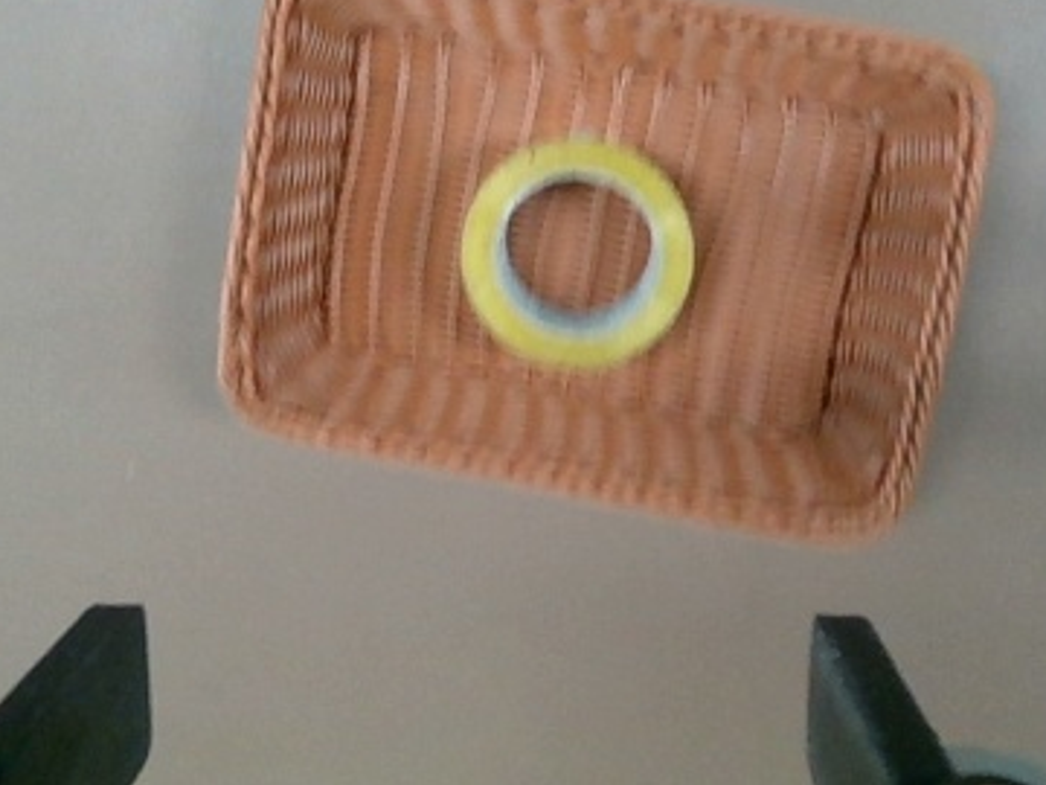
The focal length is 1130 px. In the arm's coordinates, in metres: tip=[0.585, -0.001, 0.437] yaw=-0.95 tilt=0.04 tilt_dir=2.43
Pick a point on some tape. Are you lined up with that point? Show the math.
Tape: pixel (538, 332)
Spot straight below the gripper: (564, 288)
Error right in the picture ≈ -0.013 m
Error up in the picture ≈ -0.019 m
Picture right, in the arm's axes = (cos(yaw), sin(yaw)) = (cos(-0.95), sin(-0.95)) = (0.582, -0.813)
Picture up, in the arm's axes = (-sin(yaw), cos(yaw)) = (0.813, 0.582)
Move = error right * picture right + error up * picture up = -0.013 * (0.582, -0.813) + (-0.019) * (0.813, 0.582) = (-0.023, 0.000) m
Target = tip + move = (0.585, -0.001) + (-0.023, 0.000) = (0.562, -0.001) m
Distance to move = sqrt((-0.023)^2 + 0.000^2) = 0.023 m
Lined up (within 0.02 m)? 0.023 >= 0.02, so no
